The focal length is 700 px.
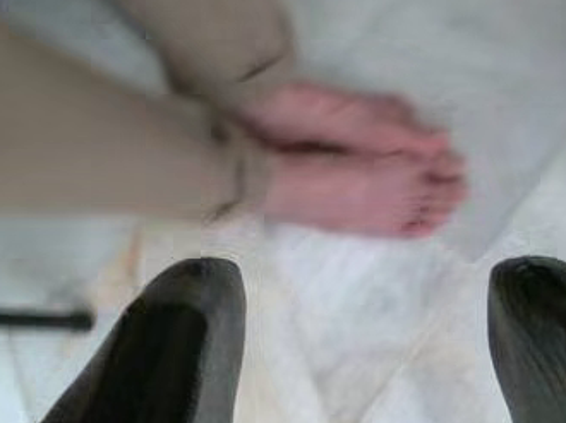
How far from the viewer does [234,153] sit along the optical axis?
1.888 feet

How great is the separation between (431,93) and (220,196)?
25.3 cm

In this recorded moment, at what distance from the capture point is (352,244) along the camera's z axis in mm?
688

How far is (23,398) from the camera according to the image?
81.5cm

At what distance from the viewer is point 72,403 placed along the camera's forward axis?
6.9 centimetres

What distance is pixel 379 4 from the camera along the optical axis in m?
0.71

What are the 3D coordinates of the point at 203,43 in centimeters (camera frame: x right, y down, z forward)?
(-5.7, -12.0, 51.1)

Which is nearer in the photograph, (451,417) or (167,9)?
(167,9)

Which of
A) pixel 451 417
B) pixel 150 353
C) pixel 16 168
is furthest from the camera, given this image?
pixel 451 417

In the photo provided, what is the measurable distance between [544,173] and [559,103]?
68 mm

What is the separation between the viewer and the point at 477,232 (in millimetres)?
652

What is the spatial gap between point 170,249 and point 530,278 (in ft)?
2.24

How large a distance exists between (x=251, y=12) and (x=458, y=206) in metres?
0.28

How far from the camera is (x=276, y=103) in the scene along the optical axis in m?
0.64

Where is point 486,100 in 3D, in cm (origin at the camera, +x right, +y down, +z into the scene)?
(19.4, -10.6, 66.7)

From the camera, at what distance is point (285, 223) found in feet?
2.29

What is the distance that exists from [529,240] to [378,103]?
189mm

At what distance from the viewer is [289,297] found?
701mm

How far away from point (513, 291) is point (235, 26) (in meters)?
0.45

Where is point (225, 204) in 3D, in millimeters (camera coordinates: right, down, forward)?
(-46, -5, 573)

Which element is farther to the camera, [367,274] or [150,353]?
[367,274]

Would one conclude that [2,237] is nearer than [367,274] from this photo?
No

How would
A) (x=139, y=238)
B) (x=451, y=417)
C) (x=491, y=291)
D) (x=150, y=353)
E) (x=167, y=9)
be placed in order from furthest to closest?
(x=139, y=238) > (x=451, y=417) > (x=167, y=9) > (x=491, y=291) > (x=150, y=353)
